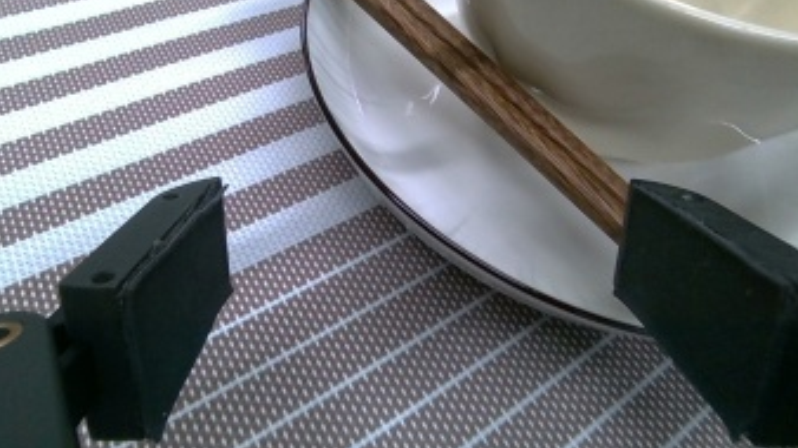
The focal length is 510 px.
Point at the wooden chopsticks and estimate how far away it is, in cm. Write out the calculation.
Location: (468, 74)
Edge pixels: (433, 72), (463, 39)
Apparent size = √((463 - 433)² + (72 - 39)²) = 45 px
True size ≈ 1.2 cm
Distance = focal length · true size / apparent size = 510 · 1.2 / 45 = 13.6 cm
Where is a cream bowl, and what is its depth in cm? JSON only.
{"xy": [692, 27], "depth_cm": 8.9}
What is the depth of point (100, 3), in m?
0.18
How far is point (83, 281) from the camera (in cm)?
6.3
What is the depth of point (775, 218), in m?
0.15
